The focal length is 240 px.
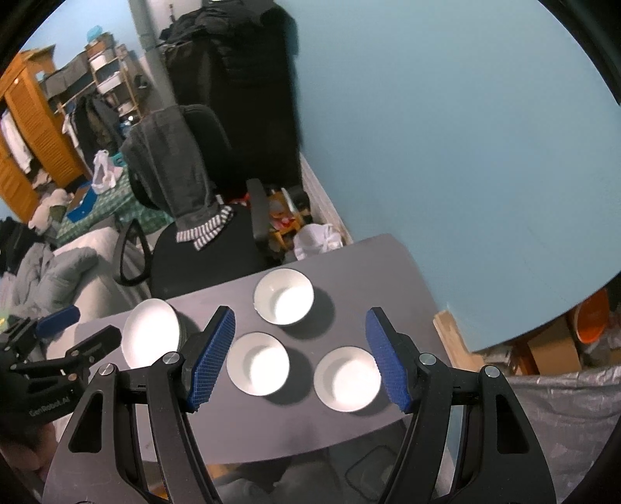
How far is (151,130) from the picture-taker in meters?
0.603

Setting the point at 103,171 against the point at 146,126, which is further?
the point at 103,171

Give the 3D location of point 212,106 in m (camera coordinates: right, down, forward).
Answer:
(-0.354, -0.580, 0.768)

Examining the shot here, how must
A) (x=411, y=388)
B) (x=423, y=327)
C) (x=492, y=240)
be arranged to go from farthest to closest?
(x=423, y=327)
(x=492, y=240)
(x=411, y=388)

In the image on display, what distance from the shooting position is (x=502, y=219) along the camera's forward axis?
21.0cm

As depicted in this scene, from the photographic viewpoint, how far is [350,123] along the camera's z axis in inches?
20.33

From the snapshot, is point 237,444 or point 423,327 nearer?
point 237,444

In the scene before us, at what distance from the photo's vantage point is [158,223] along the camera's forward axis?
1.419m

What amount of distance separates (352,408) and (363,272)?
265mm

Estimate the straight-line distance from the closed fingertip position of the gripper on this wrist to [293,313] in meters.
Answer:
0.320

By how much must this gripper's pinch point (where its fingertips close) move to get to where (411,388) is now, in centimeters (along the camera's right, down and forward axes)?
(3.6, 0.9, -6.5)

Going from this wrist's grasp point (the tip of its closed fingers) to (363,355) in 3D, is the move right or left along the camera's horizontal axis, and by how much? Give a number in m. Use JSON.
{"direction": "right", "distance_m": 0.098}

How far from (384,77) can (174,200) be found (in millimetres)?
798

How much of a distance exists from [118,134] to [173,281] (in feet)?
5.100

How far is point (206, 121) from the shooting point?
641 millimetres

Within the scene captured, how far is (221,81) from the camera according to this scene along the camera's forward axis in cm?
69.3

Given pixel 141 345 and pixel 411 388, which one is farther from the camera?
pixel 141 345

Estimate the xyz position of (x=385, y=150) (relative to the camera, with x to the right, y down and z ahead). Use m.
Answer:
(0.168, -0.203, 0.422)

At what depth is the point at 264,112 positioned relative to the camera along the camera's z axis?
2.853 ft

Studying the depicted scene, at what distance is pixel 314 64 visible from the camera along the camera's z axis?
536 millimetres

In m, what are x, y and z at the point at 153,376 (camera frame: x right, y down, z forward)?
(-0.051, 0.043, 0.063)

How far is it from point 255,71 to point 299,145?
442mm

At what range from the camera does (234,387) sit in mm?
373

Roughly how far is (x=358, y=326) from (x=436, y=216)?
24.0 centimetres

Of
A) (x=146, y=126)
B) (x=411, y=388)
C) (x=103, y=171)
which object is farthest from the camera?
(x=103, y=171)

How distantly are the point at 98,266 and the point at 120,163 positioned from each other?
1.106 m

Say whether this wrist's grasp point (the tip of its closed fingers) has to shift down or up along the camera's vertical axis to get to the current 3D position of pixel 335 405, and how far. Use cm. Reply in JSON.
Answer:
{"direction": "down", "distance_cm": 20.4}
